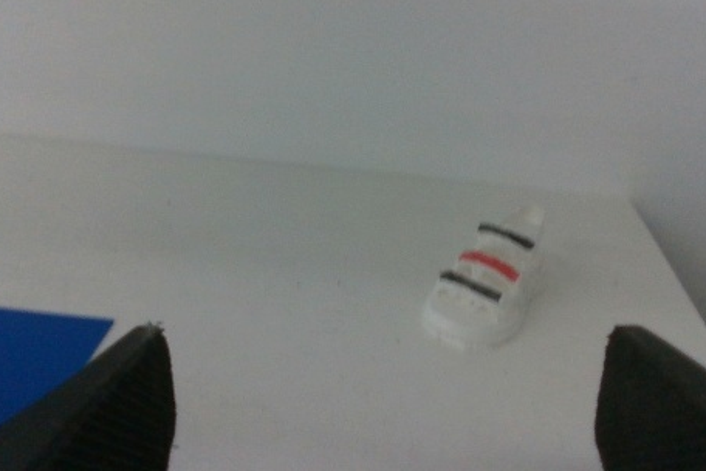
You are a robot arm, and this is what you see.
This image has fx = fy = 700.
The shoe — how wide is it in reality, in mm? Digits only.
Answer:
53
